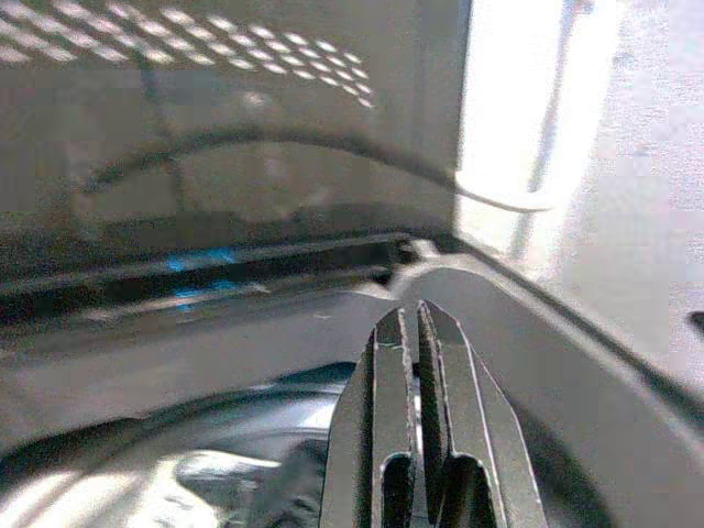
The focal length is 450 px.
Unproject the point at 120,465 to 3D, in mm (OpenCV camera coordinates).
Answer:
(-171, 150, 325)

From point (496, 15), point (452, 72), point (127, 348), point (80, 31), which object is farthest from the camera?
point (496, 15)

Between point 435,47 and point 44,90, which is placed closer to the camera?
point 44,90

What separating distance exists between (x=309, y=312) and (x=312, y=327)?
0.014 m

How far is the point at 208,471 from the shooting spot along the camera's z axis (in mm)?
342

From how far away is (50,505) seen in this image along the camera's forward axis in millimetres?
299

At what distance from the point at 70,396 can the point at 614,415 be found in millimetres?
313

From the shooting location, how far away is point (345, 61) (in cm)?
28.1

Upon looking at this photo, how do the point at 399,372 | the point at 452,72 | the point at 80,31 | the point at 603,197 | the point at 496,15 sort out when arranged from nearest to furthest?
the point at 399,372, the point at 80,31, the point at 452,72, the point at 496,15, the point at 603,197

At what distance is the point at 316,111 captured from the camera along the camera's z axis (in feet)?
0.944

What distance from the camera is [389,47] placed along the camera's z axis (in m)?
0.289

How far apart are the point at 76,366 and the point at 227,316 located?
0.089 meters

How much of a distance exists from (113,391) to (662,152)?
628 mm

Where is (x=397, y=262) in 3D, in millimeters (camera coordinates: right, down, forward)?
(32, 0, 337)

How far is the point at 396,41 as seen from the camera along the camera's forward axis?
28.9 cm

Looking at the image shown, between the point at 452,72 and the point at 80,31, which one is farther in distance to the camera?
the point at 452,72

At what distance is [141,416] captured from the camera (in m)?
0.298

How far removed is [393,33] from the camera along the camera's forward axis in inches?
11.24

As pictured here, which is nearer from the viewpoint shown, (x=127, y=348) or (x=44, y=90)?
(x=44, y=90)

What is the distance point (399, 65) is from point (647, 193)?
1.430 ft

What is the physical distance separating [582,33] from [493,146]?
0.521ft

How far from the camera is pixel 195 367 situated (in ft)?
0.975

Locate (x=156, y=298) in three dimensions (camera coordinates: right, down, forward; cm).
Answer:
(-12.4, 2.3, 27.9)
